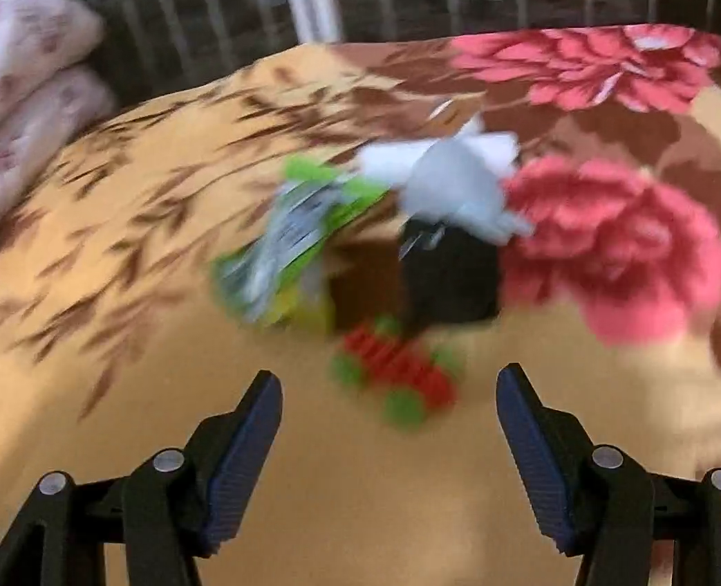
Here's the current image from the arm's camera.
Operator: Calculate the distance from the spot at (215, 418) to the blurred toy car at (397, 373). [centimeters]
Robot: approx. 12.6 centimeters
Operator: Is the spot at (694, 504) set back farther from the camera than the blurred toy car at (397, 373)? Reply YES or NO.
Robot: NO
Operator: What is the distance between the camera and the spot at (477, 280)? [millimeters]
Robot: approx. 207 millimeters
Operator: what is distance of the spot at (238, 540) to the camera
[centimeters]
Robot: approx. 16.0 centimeters
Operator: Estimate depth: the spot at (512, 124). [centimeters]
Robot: approx. 35.6 centimeters
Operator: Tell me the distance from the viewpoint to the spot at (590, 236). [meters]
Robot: approx. 0.253 meters
